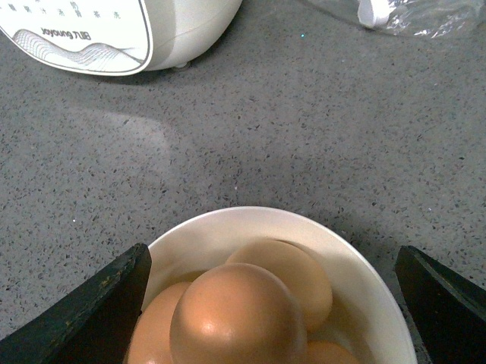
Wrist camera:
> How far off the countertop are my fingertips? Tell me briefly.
I'd estimate 74 millimetres.
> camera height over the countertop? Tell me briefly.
It's 170 millimetres up.
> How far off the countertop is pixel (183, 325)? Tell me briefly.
Its height is 82 millimetres.
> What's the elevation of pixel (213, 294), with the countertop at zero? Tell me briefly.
Its height is 87 millimetres.
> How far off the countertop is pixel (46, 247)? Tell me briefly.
Its height is 0 millimetres.
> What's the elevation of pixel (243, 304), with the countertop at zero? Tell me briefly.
Its height is 86 millimetres.
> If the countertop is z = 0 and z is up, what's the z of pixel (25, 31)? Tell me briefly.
It's 54 millimetres up.
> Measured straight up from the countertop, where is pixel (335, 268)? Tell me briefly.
It's 39 millimetres up.
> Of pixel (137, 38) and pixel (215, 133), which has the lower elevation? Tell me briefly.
Pixel (215, 133) is lower.
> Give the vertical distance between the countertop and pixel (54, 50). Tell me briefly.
It's 40 millimetres up.
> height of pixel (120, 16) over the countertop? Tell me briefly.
Its height is 71 millimetres.
